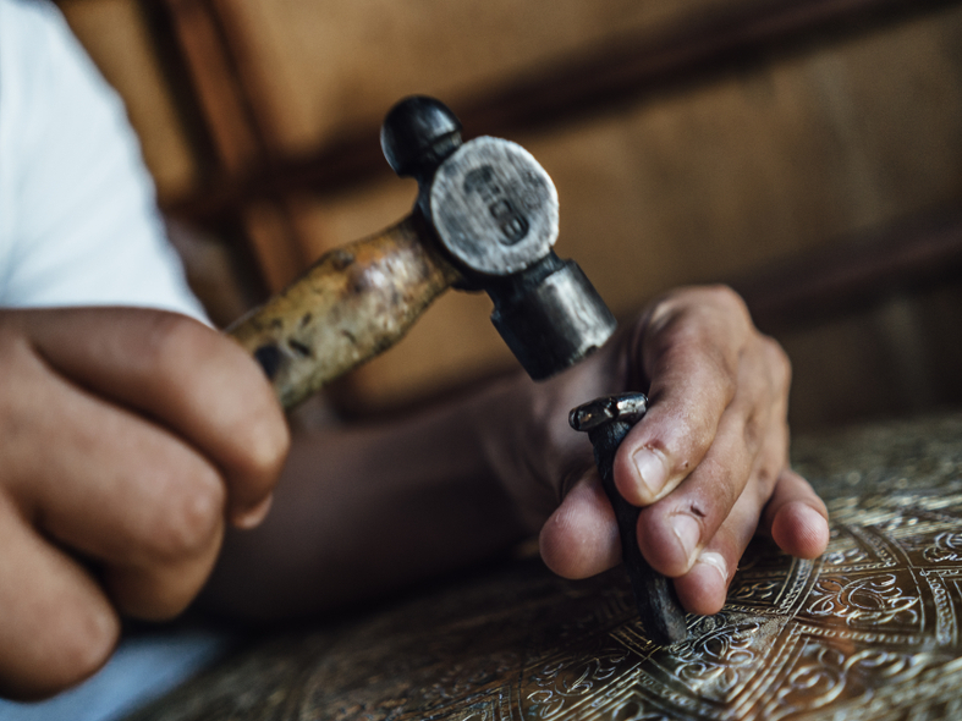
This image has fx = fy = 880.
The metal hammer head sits 25.8 centimetres from the camera.
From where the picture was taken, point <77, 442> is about 22.3 centimetres away.
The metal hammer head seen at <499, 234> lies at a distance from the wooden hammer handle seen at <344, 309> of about 5.1 centimetres.
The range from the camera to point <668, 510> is 22.7 centimetres.
